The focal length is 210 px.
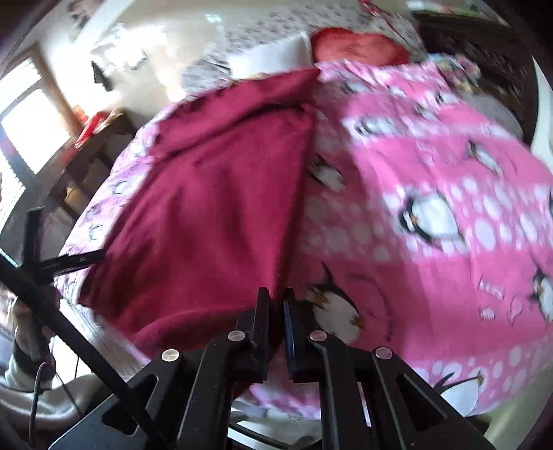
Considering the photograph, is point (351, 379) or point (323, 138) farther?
point (323, 138)

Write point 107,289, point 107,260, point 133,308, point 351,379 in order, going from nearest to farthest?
point 351,379 < point 133,308 < point 107,289 < point 107,260

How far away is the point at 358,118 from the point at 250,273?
0.237 metres

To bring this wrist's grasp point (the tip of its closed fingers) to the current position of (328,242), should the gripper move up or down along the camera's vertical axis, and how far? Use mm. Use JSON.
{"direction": "up", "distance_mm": 34}

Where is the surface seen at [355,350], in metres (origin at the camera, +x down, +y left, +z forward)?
(0.045, -0.033, 0.072)

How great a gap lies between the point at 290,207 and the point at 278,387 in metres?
0.133

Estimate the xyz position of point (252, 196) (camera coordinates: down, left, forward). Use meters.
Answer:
(-0.041, 0.020, 0.203)

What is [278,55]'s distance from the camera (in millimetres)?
655

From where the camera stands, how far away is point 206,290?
0.545ft

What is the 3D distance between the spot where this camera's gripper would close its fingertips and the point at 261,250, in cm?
4.6

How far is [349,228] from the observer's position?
0.541 feet

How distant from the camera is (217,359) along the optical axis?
0.207 feet

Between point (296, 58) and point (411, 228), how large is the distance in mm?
910

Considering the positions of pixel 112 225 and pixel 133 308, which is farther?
pixel 112 225

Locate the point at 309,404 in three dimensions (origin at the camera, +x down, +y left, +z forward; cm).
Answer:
(9.7, -2.1, 9.6)

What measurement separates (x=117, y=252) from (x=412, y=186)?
35.3 cm

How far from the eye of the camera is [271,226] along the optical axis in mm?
170

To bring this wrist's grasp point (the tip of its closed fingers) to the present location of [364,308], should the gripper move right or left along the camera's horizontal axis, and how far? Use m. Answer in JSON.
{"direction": "right", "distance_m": 0.059}

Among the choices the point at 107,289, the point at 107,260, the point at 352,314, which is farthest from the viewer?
the point at 107,260

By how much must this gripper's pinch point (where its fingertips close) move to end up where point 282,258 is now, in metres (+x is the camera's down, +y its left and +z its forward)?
(-0.023, -0.006, 0.010)

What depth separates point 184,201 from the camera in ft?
0.782

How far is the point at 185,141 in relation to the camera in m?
0.355

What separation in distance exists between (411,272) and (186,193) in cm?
25.1

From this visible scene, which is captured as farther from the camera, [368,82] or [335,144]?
[368,82]

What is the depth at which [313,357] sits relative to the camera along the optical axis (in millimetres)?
69

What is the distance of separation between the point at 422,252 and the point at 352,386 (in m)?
0.116

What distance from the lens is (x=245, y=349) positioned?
0.245ft
